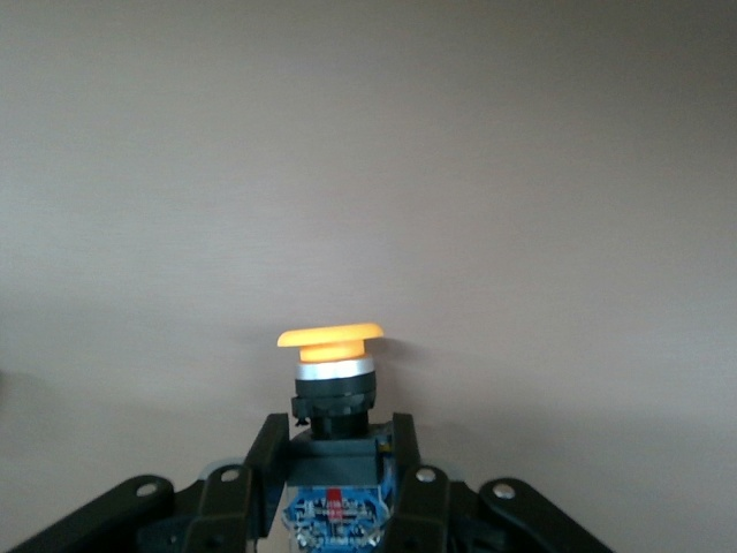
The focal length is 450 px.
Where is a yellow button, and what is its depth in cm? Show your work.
Pixel: (324, 345)
Endpoints: (329, 327), (332, 360)
Size in pixels = √((332 − 329)² + (360 − 327)²) = 33 px
Real size ≈ 1.2 cm
Depth = focal length × real size / size in pixels = 450 × 1.2 / 33 = 16.4 cm
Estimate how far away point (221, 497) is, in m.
0.108
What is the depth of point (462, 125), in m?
0.219
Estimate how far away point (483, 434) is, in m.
0.197
